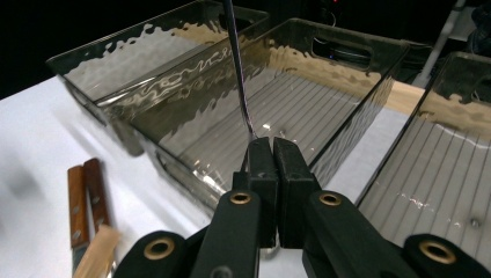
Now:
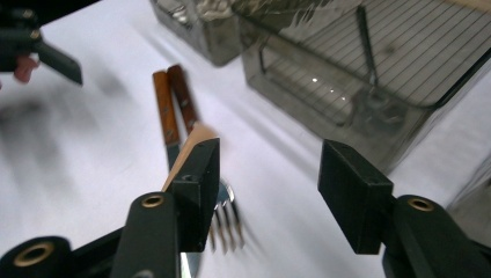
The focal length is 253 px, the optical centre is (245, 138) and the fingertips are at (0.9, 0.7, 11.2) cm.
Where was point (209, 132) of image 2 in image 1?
[111, 238]
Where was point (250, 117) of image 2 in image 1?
[159, 207]
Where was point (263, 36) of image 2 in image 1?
[151, 143]
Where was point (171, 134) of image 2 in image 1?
[79, 237]
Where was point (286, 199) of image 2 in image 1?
out of view
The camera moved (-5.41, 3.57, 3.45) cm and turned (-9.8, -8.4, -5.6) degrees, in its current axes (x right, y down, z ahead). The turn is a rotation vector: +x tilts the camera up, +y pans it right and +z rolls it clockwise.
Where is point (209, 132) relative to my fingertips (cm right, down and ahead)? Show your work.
In image 1: (111, 238)
Lens distortion: small
Without the rotation = (111, 238) rotated by (9.8, 8.4, 5.6) degrees = (154, 176)
Disparity in x = 154 − 209 = -55 px
Pixels from centre = 154 − 245 = -91 px
Depth = (focal length × move right − pixels from centre × move ahead) / disparity = (253 × (-5.41) − (-91) × 3.45) / (-55) = (-1368.73 − (-313.95)) / (-55) = -1054.78 / (-55) = 19.2 cm
Right of the camera = (x − centre x) × depth / focal length = (209 − 245) × 19.2 / 253 = -2.7 cm
Down from the camera = (y − centre y) × depth / focal length = (132 − 138) × 19.2 / 253 = -0.5 cm
From the fingertips = (right, down, depth) − fingertips = (-2.7, -0.5, 19.2) − (0.9, 0.7, 11.2) = (-3.6, -1.2, 8.0) cm
Would the fingertips close on that exact spot? no
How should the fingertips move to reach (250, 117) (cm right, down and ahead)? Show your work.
In image 1: (159, 207)
Lens distortion: small
Without the rotation = (159, 207) rotated by (9.8, 8.4, 5.6) degrees = (197, 154)
Disparity in x = 197 − 250 = -53 px
Pixels from centre = 197 − 245 = -48 px
Depth = (focal length × move right − pixels from centre × move ahead) / disparity = (253 × (-5.41) − (-48) × 3.45) / (-53) = (-1368.73 − (-165.6)) / (-53) = -1203.13 / (-53) = 22.7 cm
Right of the camera = (x − centre x) × depth / focal length = (250 − 245) × 22.7 / 253 = 0.4 cm
Down from the camera = (y − centre y) × depth / focal length = (117 − 138) × 22.7 / 253 = -1.9 cm
From the fingertips = (right, down, depth) − fingertips = (0.4, -1.9, 22.7) − (0.9, 0.7, 11.2) = (-0.5, -2.6, 11.5) cm
Would the fingertips close on that exact spot? no
